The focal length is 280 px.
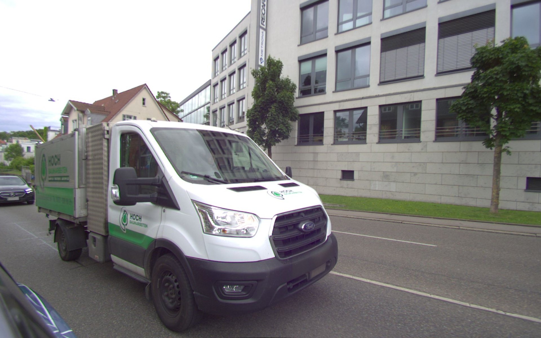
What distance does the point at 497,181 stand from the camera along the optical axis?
11.9 m

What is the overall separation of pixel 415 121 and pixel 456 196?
5.57 m

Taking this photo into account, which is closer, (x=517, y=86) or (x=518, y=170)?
(x=517, y=86)

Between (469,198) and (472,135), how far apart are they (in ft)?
9.15

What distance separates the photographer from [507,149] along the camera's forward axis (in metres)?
10.0

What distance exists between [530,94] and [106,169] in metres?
12.3

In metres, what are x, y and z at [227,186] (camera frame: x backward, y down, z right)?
(-3.68, 0.23, -0.51)

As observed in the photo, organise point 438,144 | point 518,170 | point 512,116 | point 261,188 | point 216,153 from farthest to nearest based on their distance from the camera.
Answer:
point 438,144
point 518,170
point 512,116
point 216,153
point 261,188

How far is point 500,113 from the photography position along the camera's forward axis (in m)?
10.0

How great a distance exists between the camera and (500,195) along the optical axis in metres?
11.8

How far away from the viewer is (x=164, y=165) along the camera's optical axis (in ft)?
17.1

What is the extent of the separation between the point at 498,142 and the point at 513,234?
424 centimetres

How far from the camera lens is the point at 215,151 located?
4817 mm

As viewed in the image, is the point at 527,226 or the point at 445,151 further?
the point at 445,151

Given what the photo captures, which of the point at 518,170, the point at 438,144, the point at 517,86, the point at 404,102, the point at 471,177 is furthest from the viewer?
the point at 404,102

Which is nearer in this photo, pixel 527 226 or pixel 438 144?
pixel 527 226

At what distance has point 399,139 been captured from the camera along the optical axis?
17041mm

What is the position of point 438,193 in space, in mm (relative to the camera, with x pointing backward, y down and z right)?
(-13281, 1169, 8149)

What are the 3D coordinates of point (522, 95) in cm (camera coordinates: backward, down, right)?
(-911, -227, 830)

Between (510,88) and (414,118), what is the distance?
7.67m

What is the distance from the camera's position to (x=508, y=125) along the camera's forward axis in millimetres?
9656

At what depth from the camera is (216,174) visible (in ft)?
14.5

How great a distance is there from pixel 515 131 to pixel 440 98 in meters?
4.18
